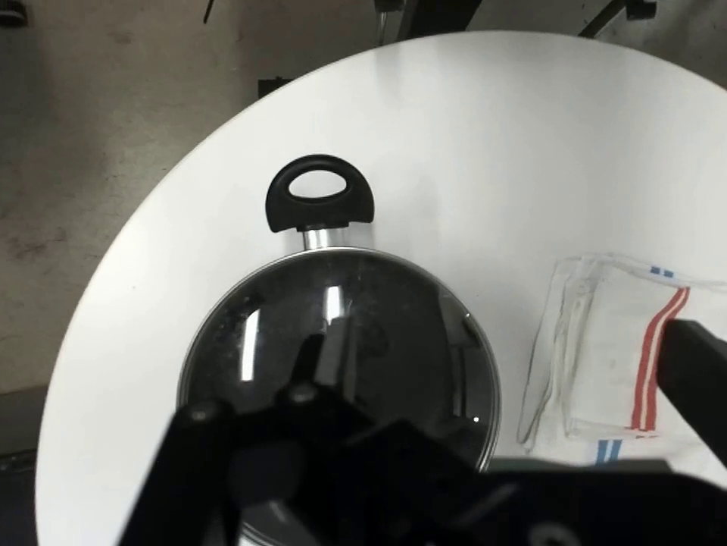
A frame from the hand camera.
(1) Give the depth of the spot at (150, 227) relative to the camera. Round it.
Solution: I'd estimate 0.5 m.
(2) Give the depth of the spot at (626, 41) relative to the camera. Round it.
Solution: I'd estimate 1.3 m.
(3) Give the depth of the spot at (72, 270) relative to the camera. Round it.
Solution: I'd estimate 1.3 m.
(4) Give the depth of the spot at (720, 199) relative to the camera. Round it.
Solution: I'd estimate 0.5 m.
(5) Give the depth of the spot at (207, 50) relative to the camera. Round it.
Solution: I'd estimate 1.3 m.
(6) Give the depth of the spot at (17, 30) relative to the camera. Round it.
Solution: I'd estimate 1.3 m.
